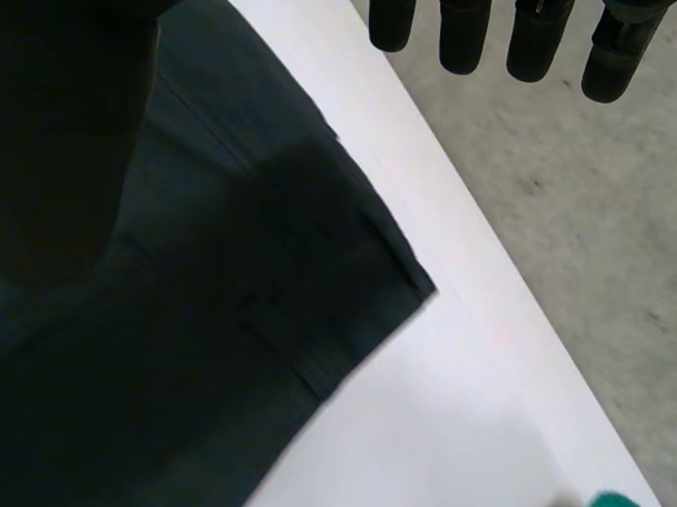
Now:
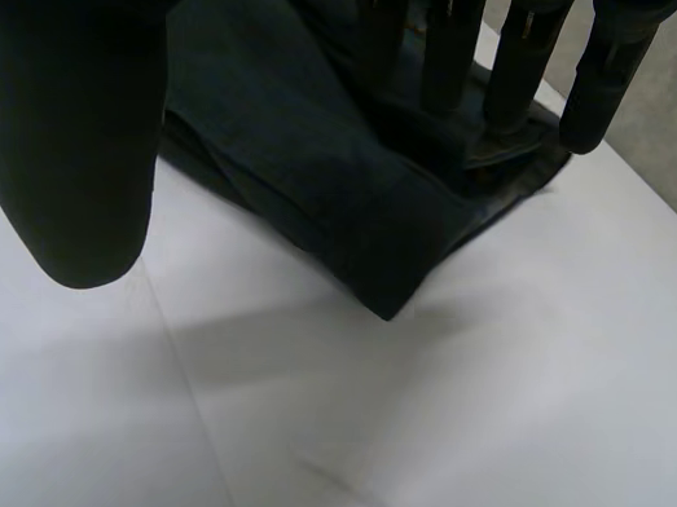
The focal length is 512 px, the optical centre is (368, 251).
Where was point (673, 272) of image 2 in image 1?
[433, 217]
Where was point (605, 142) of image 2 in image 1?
[408, 99]
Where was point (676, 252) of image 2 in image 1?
[441, 200]
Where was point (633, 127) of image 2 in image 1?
[432, 89]
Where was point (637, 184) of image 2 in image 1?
[426, 139]
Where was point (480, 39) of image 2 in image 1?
out of view
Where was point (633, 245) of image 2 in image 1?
[405, 193]
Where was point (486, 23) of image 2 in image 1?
out of view
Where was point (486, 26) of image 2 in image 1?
out of view
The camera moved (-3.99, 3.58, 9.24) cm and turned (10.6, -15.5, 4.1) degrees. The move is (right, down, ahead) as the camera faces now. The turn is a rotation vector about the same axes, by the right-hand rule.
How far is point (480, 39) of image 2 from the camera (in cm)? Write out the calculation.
Same point in image 1: out of view, so can't triangulate
Estimated depth ≈ 60.9 cm
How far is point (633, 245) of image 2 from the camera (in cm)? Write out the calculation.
Same point in image 1: (405, 193)
Lens distortion: small
Without the rotation = (405, 193) rotated by (-10.6, 15.5, -4.1) degrees = (549, 280)
Parallax in x = 549 - 633 = -84 px
Pixels from centre = 549 - 368 = 181 px
Depth = (focal length × move right - pixels from centre × move ahead) / parallax = (512 × (-3.99) - 181 × 9.24) / (-84) = (-2042.88 - 1672.44) / (-84) = -3715.32 / (-84) = 44.2 cm
